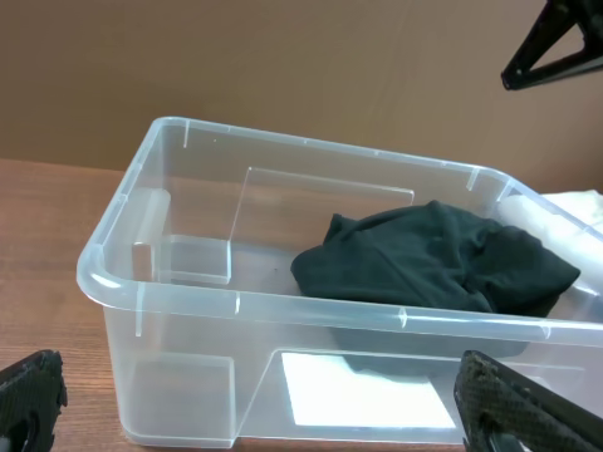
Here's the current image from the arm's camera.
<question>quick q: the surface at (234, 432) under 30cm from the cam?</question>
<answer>yep</answer>
